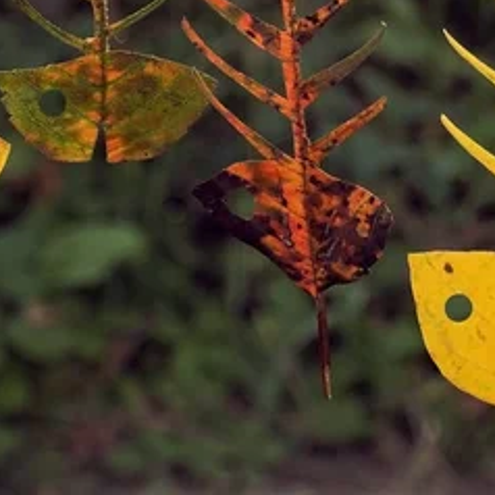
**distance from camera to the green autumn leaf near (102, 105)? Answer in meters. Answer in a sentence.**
By my estimate, the green autumn leaf near (102, 105) is 0.404 meters from the camera.

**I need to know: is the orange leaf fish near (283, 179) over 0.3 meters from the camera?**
Yep.

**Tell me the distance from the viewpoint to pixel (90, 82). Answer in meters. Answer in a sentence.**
From the lens, pixel (90, 82) is about 0.403 meters away.

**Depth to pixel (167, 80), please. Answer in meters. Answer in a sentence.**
Pixel (167, 80) sits 0.402 meters from the camera.

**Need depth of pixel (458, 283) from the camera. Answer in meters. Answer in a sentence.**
By my estimate, pixel (458, 283) is 0.387 meters from the camera.

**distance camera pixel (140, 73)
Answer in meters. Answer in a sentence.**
The z-distance from the camera to pixel (140, 73) is 0.402 meters.

